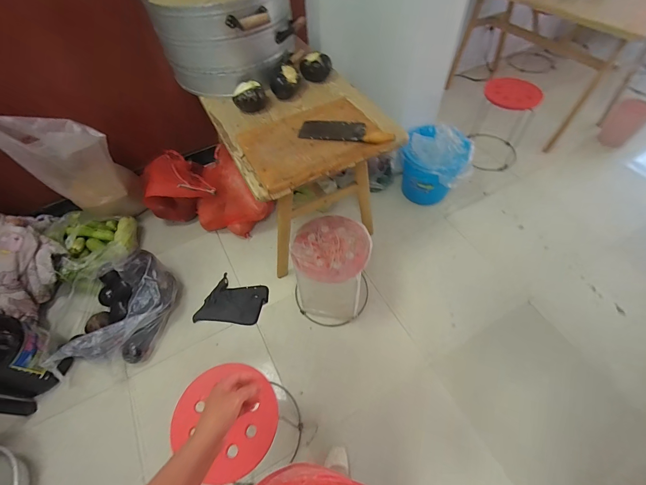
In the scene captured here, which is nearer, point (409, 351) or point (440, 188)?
point (409, 351)

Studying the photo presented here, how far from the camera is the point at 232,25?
1105 millimetres

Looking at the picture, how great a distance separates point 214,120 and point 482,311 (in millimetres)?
1422

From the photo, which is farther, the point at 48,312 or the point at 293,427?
the point at 48,312

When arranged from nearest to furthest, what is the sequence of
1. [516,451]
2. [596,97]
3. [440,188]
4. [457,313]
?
1. [516,451]
2. [457,313]
3. [440,188]
4. [596,97]

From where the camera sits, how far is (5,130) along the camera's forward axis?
4.164 feet

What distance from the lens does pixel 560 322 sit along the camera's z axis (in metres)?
1.428

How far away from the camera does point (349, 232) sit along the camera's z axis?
1.239 meters

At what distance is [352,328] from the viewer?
1459mm

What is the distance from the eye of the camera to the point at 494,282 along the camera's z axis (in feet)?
5.056

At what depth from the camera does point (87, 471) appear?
1221 millimetres

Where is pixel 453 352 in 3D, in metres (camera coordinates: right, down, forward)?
(0.562, 0.474, 1.341)

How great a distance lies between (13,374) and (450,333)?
1844 mm

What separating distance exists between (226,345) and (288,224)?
648 millimetres

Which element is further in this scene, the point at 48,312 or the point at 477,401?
the point at 48,312

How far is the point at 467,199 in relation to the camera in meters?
1.826

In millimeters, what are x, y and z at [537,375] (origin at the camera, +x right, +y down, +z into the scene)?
(865, 534, 1253)

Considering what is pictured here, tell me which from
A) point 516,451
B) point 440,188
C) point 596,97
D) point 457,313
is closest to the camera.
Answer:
point 516,451

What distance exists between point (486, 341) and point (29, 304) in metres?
2.035

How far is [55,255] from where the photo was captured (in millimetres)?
1439

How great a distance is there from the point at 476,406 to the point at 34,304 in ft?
6.431

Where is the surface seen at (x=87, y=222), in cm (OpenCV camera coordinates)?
(-121.8, -10.2, 160.6)

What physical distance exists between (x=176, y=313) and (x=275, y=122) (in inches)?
39.38
